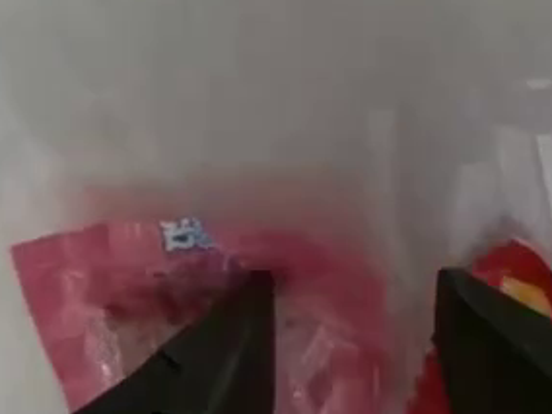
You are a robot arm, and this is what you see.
[INFO] sensor-to-spot at pixel <119, 80> distance: 10.1 centimetres
[INFO] dist the spot at pixel <424, 273> to the spot at pixel <197, 51>: 5.8 centimetres
[INFO] more remote of the spot at pixel <197, 51> and the spot at pixel <356, 387>: the spot at pixel <356, 387>
[INFO] lens-to-spot at pixel <385, 35> distance: 9.6 centimetres
[INFO] camera range to the spot at pixel <271, 253>: 11.3 centimetres
[INFO] estimated depth of the spot at pixel <424, 273>: 11.9 centimetres
[INFO] the spot at pixel <72, 302> distance from lens: 11.1 centimetres
